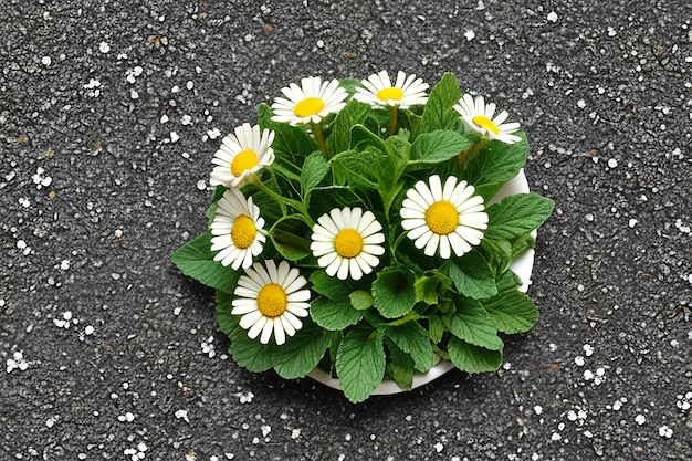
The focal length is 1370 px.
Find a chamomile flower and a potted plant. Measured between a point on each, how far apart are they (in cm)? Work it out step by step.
Chamomile flower: pixel (443, 217), depth ≈ 61.5 cm
Potted plant: pixel (368, 233), depth ≈ 62.3 cm
Offset in the image plane ≈ 3.4 cm
Depth offset = 62.3 - 61.5 = 0.8 cm
Distance = √(offset in the image plane² + depth offset²) = √(3.4² + 0.8²) = 3.5 cm
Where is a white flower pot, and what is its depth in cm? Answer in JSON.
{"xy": [447, 366], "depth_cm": 67.6}
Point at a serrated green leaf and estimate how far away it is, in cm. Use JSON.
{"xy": [360, 363], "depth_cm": 65.2}
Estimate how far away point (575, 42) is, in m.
0.73
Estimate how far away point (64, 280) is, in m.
0.71
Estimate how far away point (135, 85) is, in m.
0.73
